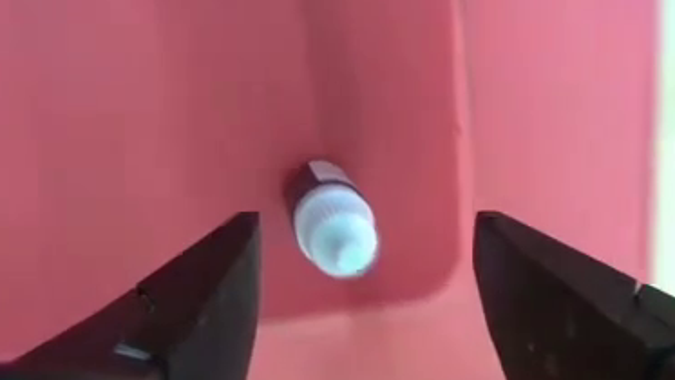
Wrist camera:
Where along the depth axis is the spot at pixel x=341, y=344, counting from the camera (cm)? ~17.8 centimetres
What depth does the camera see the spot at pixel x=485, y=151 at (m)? ~0.171 metres
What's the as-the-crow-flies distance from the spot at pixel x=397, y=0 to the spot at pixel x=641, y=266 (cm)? ~11.8 centimetres
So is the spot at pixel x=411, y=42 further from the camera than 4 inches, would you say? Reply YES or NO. YES
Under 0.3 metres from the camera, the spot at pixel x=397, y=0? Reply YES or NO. YES
